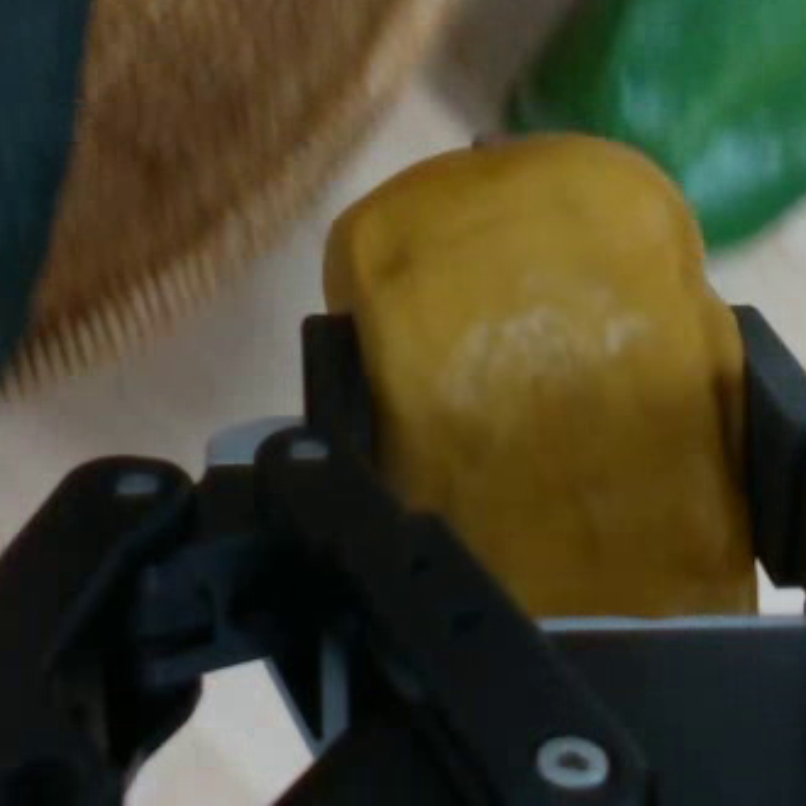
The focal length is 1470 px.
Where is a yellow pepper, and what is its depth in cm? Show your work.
Location: (553, 365)
Edge pixels: (373, 389), (743, 367)
Apparent size = √((743 − 373)² + (389 − 367)²) = 371 px
Physical size ≈ 4.3 cm
Distance = focal length × physical size ÷ apparent size = 1470 × 4.3 ÷ 371 = 17.0 cm
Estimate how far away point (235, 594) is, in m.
0.14
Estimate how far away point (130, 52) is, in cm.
31.1
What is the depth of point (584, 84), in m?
0.28
